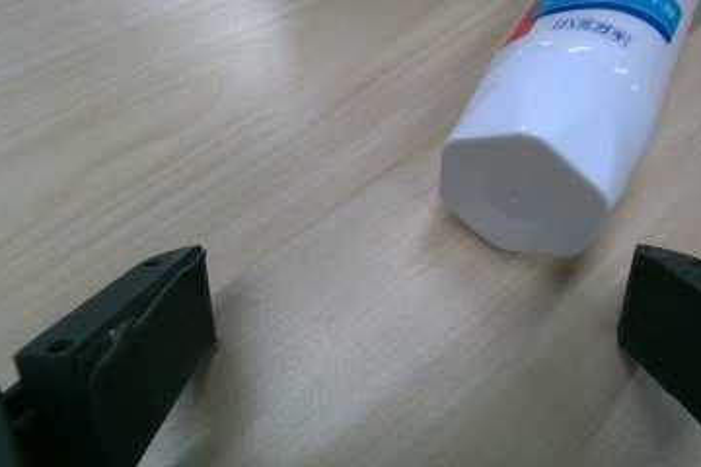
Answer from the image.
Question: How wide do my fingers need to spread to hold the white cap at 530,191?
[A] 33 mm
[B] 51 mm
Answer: [A] 33 mm

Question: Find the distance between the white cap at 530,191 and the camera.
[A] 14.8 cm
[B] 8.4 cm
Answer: [B] 8.4 cm

